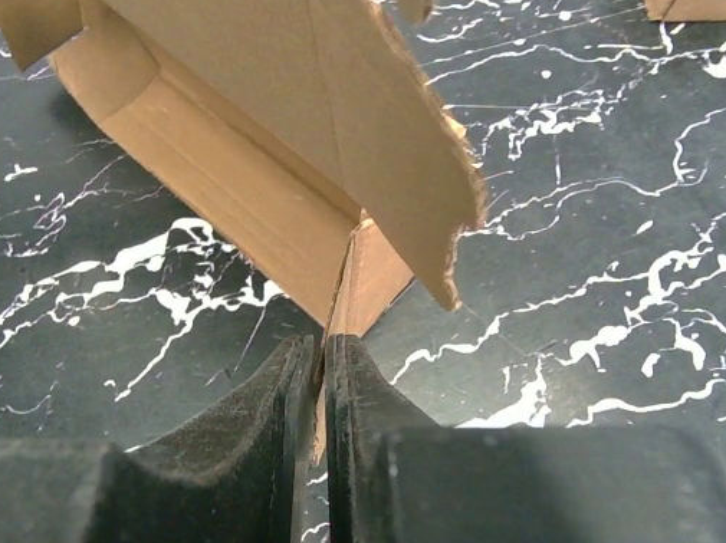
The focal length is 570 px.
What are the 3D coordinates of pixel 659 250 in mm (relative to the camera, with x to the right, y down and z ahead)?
(140, -10, 269)

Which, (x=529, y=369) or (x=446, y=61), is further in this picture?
(x=446, y=61)

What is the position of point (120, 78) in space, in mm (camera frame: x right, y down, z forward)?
(-123, -98, 283)

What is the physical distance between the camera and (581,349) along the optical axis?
0.25 meters

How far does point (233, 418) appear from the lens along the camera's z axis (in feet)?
0.29

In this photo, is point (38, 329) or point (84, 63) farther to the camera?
point (84, 63)

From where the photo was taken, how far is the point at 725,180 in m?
0.29

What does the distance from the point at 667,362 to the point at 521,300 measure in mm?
67

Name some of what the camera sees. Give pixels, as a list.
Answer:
- paper box [262,122]

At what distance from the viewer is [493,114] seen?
30.2 centimetres

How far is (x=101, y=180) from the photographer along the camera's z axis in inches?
11.01

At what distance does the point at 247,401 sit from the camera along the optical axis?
96 millimetres

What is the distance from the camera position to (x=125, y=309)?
25.0 centimetres

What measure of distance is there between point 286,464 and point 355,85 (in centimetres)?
6.8

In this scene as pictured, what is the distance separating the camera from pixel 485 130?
0.30 metres

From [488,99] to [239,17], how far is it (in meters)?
0.21

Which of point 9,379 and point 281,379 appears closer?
point 281,379
